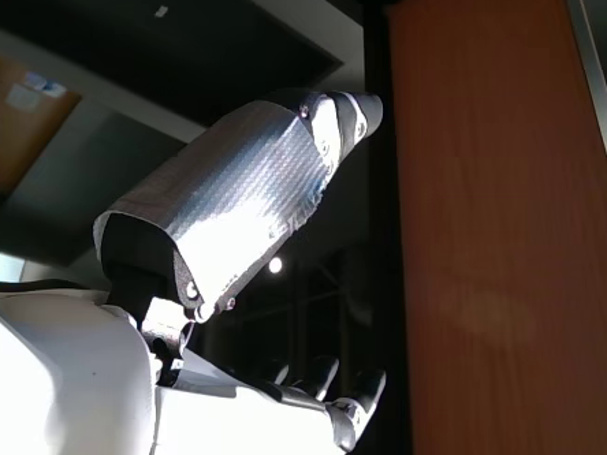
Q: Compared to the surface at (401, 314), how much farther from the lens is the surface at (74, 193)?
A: 3.91 m
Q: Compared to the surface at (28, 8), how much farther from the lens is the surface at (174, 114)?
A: 0.64 m
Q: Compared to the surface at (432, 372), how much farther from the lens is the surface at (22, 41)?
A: 2.32 m
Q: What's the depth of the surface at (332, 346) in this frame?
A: 4.19 m
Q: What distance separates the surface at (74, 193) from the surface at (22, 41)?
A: 1.85 m
